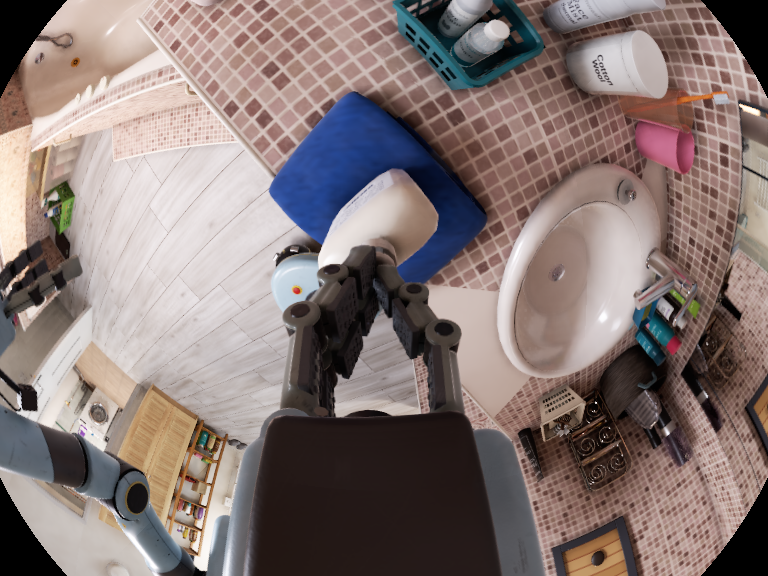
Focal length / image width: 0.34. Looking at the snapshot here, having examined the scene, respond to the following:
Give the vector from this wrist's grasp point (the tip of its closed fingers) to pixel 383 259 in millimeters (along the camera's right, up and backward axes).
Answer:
(5, 15, 0)

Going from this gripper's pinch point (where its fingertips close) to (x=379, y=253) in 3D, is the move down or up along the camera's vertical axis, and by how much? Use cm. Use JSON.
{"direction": "up", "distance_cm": 1.8}

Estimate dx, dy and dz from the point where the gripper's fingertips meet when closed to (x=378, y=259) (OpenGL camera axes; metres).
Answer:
(0.002, 0.015, 0.001)

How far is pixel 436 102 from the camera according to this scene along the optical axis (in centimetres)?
23.3

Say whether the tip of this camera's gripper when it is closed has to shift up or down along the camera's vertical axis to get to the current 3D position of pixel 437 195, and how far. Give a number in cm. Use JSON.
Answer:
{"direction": "up", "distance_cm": 9.8}

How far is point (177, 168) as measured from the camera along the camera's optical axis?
0.905 m

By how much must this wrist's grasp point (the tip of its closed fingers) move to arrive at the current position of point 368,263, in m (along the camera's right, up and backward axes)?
(-0.003, 0.011, 0.019)

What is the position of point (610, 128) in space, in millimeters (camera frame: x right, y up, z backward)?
(337, 237, -224)

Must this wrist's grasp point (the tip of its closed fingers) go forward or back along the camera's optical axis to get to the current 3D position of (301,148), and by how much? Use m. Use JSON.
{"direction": "forward", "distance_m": 0.099}

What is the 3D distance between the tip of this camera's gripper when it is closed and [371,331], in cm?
140.6

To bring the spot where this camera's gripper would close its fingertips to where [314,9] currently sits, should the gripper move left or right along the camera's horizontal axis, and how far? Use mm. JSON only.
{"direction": "left", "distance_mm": 73}

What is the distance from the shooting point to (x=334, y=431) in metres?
0.032

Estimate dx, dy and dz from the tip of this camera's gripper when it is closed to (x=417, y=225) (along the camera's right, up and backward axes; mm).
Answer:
(27, 40, -23)

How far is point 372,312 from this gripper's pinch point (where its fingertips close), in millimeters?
16

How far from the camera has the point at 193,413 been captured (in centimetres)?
229.2

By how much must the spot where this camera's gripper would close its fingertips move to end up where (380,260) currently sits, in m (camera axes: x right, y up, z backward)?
(0.003, 0.014, 0.000)

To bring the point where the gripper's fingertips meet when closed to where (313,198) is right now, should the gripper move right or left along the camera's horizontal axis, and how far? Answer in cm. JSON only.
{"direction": "left", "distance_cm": 7.2}
